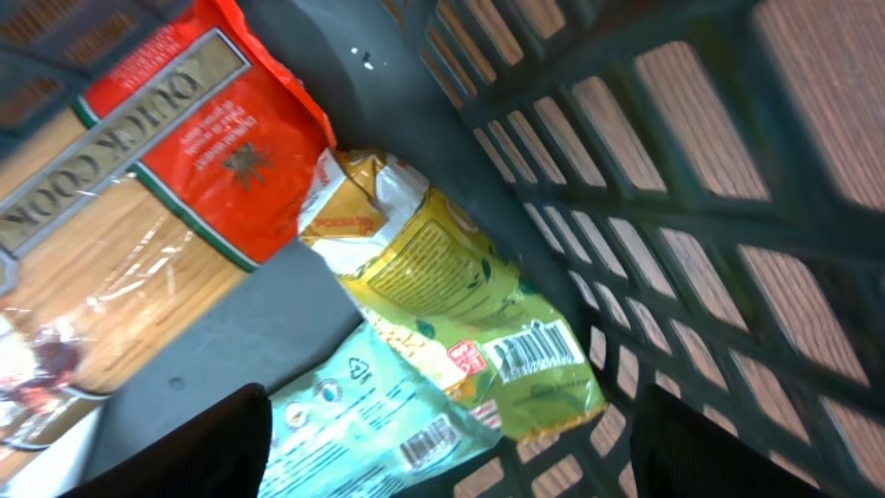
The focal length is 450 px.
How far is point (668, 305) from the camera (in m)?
0.119
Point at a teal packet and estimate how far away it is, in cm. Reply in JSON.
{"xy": [374, 430], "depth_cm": 20.0}
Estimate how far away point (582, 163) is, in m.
0.109
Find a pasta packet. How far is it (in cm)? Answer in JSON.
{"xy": [447, 302], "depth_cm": 15.6}
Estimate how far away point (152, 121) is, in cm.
15.7
